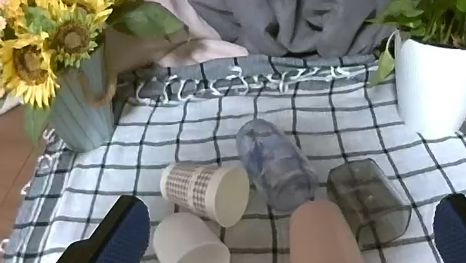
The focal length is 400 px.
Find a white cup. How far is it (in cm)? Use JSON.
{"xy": [193, 257], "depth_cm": 36.0}
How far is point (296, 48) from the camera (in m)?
0.712
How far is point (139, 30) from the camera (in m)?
0.570
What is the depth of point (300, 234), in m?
0.378
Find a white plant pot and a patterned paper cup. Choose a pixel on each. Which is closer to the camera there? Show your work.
White plant pot: at (437, 81), depth ≈ 51.3 cm
Patterned paper cup: at (214, 193), depth ≈ 42.1 cm
Comparison: 42.1 < 51.3
Closer to the camera: patterned paper cup
